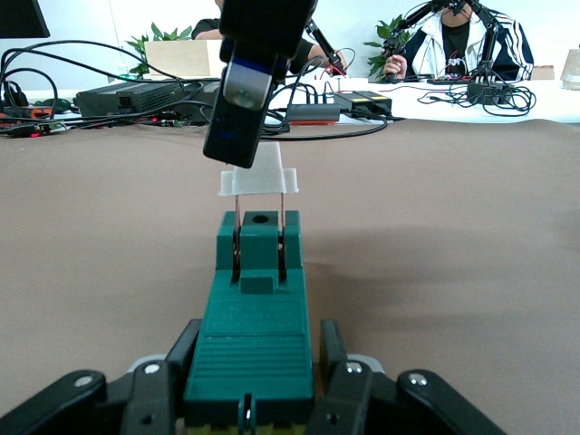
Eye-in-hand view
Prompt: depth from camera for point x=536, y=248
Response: 24.1 cm

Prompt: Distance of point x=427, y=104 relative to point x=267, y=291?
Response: 77.1 cm

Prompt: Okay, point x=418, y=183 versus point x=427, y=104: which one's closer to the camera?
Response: point x=418, y=183

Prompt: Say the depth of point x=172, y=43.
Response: 102.6 cm

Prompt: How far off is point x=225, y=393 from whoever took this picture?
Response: 11.2 cm

